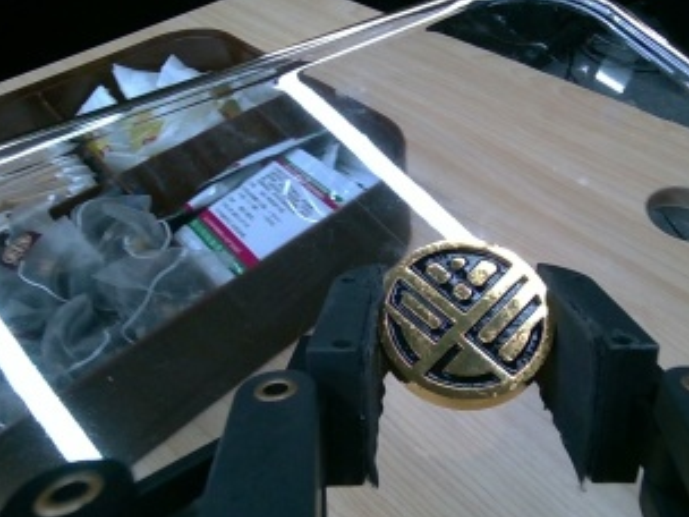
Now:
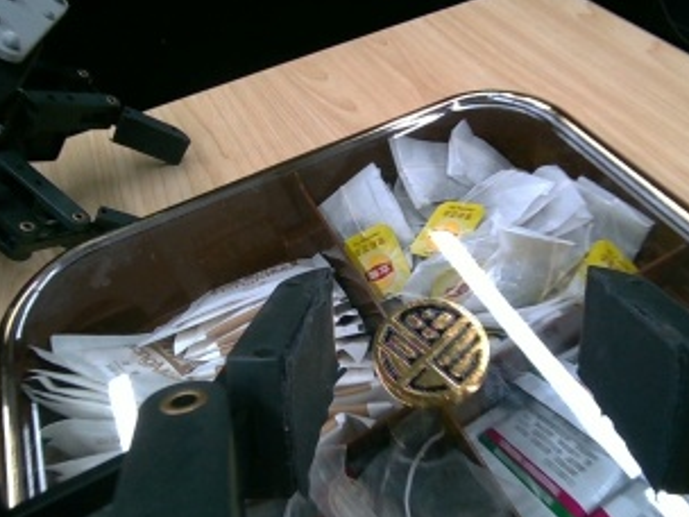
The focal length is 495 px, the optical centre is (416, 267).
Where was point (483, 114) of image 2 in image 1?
[184, 48]
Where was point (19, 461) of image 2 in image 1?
out of view
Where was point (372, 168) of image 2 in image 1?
[100, 88]
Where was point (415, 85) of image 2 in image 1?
hidden
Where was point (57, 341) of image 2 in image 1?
out of view
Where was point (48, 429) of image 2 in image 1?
out of view
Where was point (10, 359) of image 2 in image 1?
out of view
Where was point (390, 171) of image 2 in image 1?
[118, 91]
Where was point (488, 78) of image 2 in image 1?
hidden
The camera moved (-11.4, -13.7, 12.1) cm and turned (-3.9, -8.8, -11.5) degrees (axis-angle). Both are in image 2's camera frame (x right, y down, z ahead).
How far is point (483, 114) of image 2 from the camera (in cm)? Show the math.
Match in image 1: (184, 48)
Lens distortion: small
Corrected for the turn = (184, 48) rotated by (3.9, 8.8, 11.5) degrees = (314, -15)
Shift in x = 314 - 483 = -169 px
Pixels from centre = 314 - 416 = -102 px
Depth = (focal length · move right - pixels from centre · move ahead) / shift = (495 · (-11.4) - (-102) · 12.1) / (-169) = (-5643 - (-1234.2)) / (-169) = -4408.8 / (-169) = 26.1 cm
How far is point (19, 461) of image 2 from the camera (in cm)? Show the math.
Match in image 1: out of view, so can't triangulate
Estimated depth ≈ 15.2 cm
